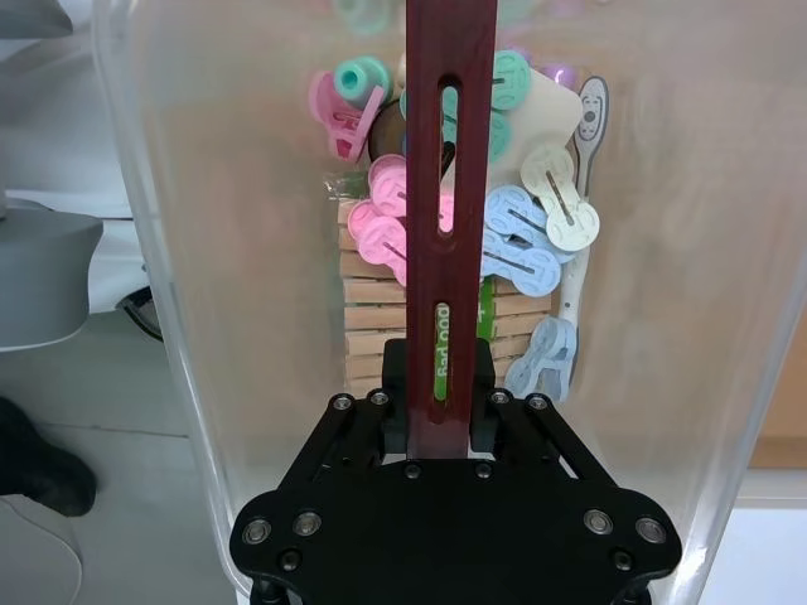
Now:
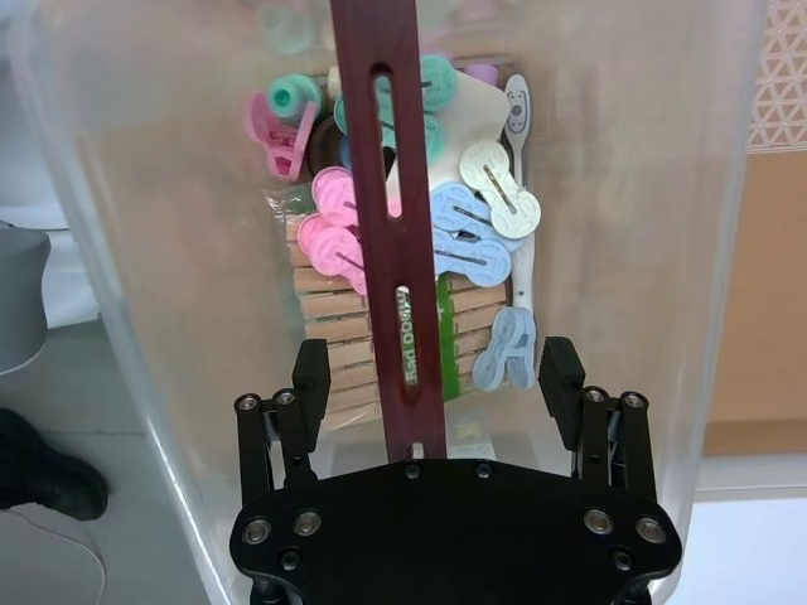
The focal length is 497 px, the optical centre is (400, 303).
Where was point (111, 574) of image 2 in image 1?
[89, 575]
